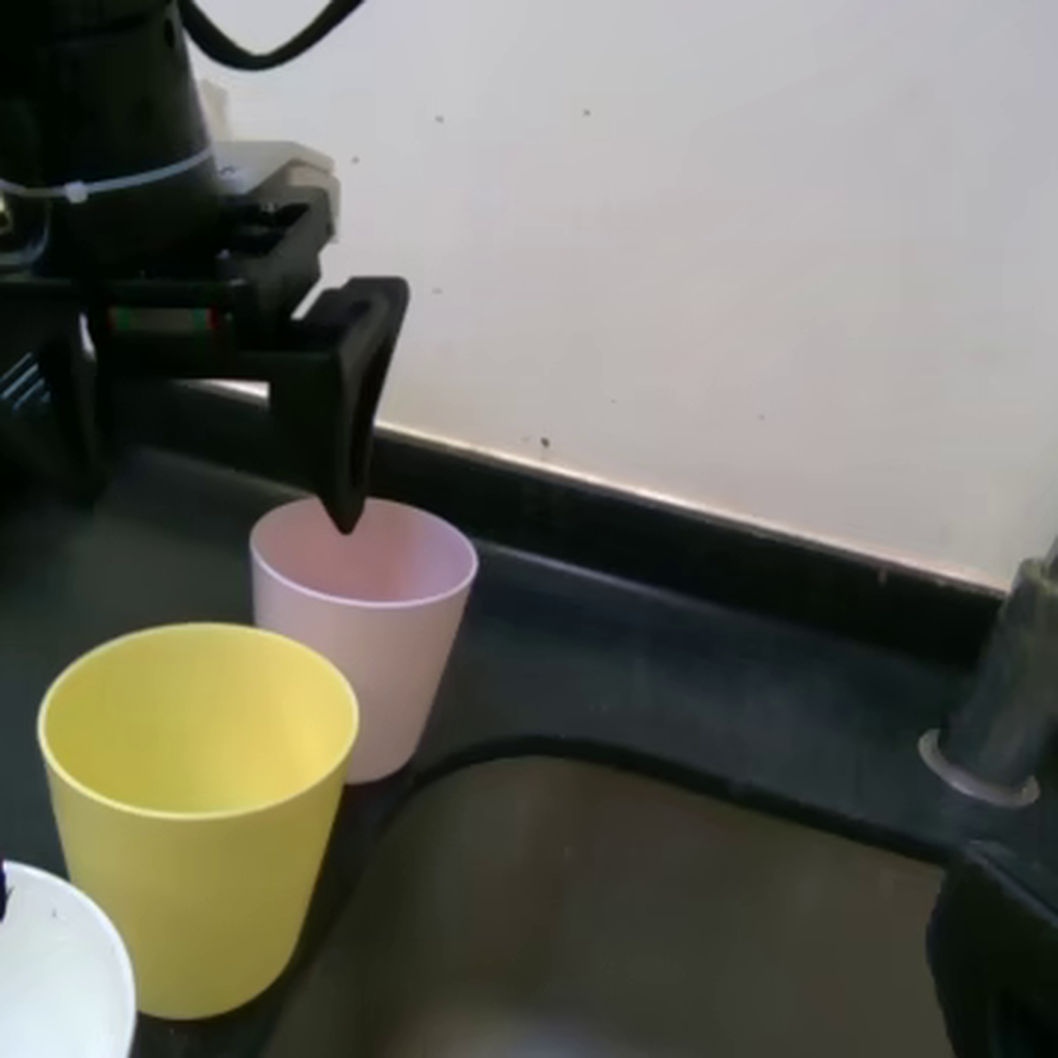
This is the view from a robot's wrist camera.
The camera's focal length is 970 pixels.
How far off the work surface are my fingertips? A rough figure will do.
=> 0.17 m
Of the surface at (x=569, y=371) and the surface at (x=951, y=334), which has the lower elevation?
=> the surface at (x=569, y=371)
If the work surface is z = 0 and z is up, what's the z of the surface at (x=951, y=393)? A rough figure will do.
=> 0.13 m
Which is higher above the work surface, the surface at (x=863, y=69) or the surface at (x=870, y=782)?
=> the surface at (x=863, y=69)
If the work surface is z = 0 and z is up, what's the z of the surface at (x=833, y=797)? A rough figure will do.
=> 0.00 m
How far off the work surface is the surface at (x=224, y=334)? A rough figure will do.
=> 0.17 m
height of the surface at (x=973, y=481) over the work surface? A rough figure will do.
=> 0.09 m
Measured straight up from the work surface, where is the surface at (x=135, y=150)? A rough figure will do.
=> 0.21 m
